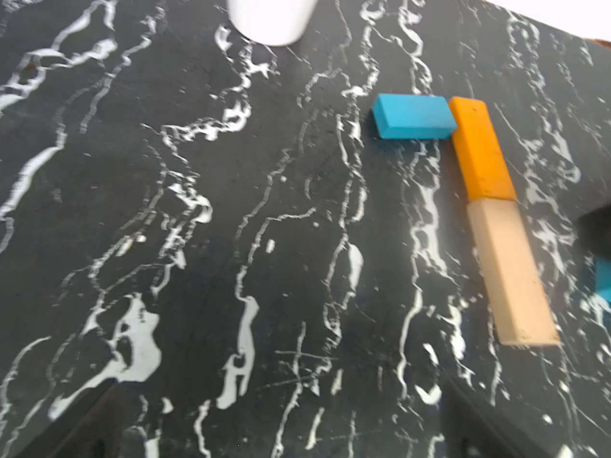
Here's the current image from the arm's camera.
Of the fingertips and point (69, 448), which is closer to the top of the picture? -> The fingertips are nearer the top of the picture than point (69, 448).
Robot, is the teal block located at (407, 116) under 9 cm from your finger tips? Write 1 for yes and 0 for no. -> 0
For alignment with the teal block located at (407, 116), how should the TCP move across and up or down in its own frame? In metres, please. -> The gripper should go 0.094 m to the right and 0.036 m up.
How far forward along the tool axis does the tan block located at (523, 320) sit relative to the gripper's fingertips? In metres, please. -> It's 0.083 m.
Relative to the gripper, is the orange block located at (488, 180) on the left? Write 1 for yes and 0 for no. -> 0
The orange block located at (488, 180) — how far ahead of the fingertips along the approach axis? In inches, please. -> 6.2 in along the approach axis.
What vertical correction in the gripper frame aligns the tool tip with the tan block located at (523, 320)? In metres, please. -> The up/down move of the end effector in its own frame that lines it up with the tan block located at (523, 320) is 0.054 m down.
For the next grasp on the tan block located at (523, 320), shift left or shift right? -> I'm going with right.
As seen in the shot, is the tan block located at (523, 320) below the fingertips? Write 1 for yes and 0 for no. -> 0.
